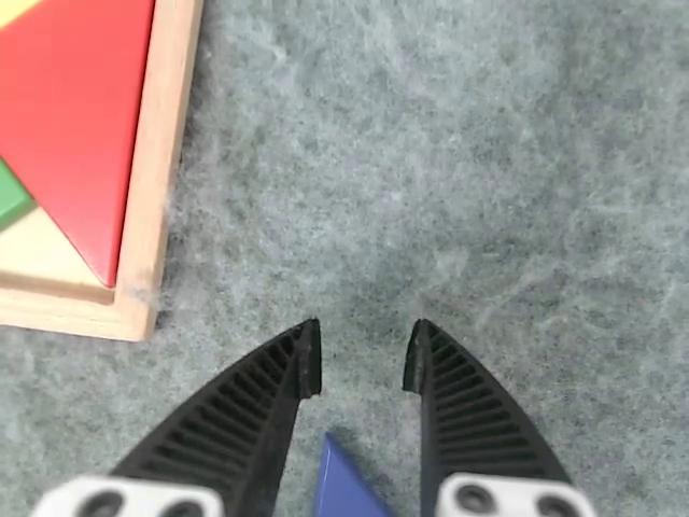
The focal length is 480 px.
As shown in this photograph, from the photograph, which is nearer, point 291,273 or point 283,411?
point 283,411

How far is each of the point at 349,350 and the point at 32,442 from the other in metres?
0.098

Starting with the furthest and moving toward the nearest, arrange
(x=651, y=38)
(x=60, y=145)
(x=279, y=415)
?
1. (x=651, y=38)
2. (x=60, y=145)
3. (x=279, y=415)

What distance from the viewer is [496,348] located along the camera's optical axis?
157mm

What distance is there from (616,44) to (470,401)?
4.85 inches

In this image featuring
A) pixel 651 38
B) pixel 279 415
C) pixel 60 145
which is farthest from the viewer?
pixel 651 38

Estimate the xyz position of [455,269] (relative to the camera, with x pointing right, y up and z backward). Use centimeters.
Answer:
(3.2, -0.3, -15.2)

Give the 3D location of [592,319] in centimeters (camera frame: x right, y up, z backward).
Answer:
(7.8, -2.0, -15.9)

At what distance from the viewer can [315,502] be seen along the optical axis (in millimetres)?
153

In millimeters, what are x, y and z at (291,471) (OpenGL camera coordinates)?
(-20, -67, -155)

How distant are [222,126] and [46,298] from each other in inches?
2.67

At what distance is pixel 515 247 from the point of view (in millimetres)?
153

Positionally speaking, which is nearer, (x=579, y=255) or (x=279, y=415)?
(x=279, y=415)

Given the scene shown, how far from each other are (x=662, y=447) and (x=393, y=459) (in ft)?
0.310

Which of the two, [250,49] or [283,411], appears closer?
[283,411]

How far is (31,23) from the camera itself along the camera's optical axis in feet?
0.410

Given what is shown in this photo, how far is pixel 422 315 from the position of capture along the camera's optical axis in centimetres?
15.3

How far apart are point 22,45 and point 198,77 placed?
0.145 feet

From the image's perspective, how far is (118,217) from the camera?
5.24 inches

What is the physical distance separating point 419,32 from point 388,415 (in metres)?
0.118

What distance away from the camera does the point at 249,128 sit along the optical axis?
142mm

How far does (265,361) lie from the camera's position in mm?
112

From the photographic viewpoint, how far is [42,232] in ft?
0.452
